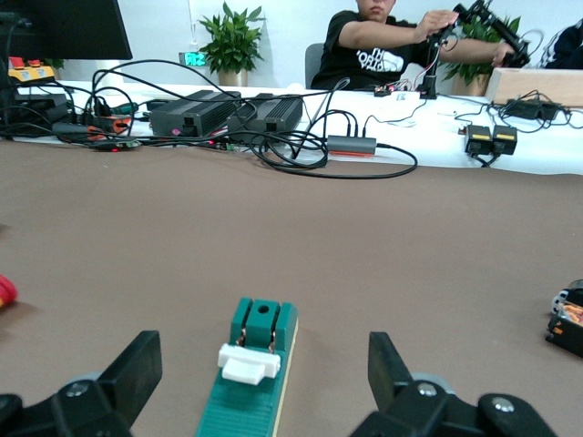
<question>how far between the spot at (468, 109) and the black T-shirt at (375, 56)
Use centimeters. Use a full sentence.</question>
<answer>The distance separating the spot at (468, 109) and the black T-shirt at (375, 56) is roughly 75.6cm.</answer>
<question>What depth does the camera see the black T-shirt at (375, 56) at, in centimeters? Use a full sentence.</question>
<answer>The black T-shirt at (375, 56) is at a depth of 162.4cm.</answer>
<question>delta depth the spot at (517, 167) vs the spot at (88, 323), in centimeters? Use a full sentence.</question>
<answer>Along the optical axis, the spot at (517, 167) is offset behind the spot at (88, 323) by 33.6cm.</answer>
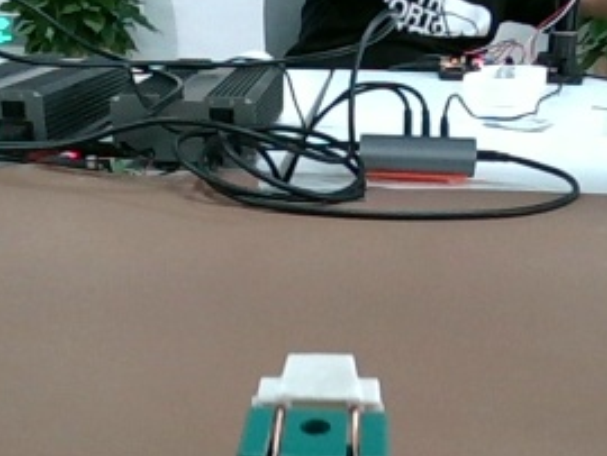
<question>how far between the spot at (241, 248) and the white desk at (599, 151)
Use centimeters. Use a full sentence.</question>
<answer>The distance separating the spot at (241, 248) and the white desk at (599, 151) is roughly 45.2cm.</answer>
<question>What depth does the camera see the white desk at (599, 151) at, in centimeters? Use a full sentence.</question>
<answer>The white desk at (599, 151) is at a depth of 84.0cm.</answer>
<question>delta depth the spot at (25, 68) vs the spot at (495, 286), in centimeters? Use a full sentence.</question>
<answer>Along the optical axis, the spot at (25, 68) is offset behind the spot at (495, 286) by 40.4cm.</answer>
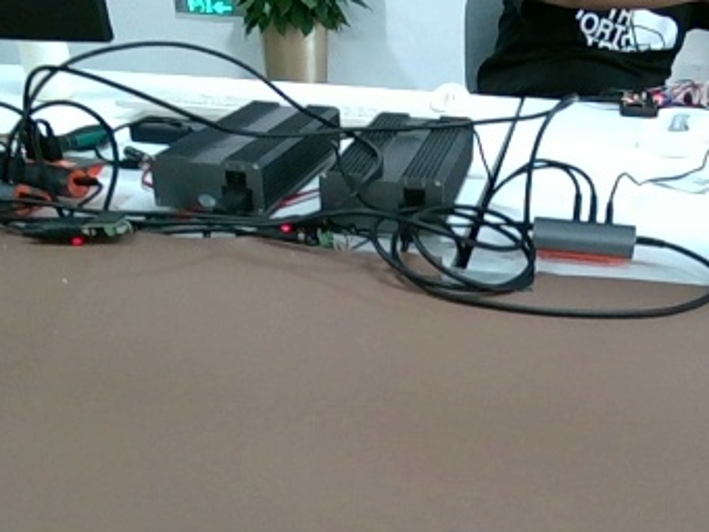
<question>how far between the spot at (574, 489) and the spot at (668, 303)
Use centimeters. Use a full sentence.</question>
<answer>The distance separating the spot at (574, 489) and the spot at (668, 303) is roughly 25.9cm.</answer>
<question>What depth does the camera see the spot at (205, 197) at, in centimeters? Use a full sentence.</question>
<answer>The spot at (205, 197) is at a depth of 84.0cm.</answer>
